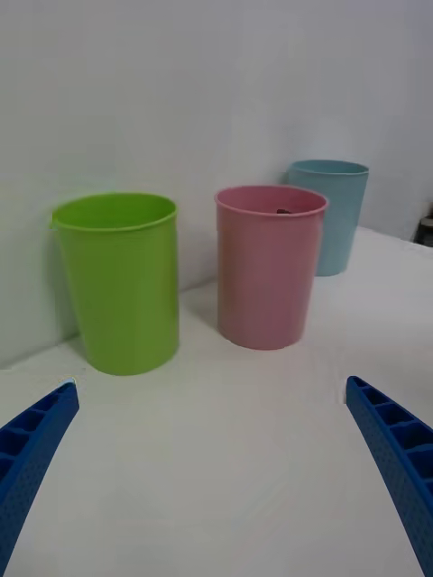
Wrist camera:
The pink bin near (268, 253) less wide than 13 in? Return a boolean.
true

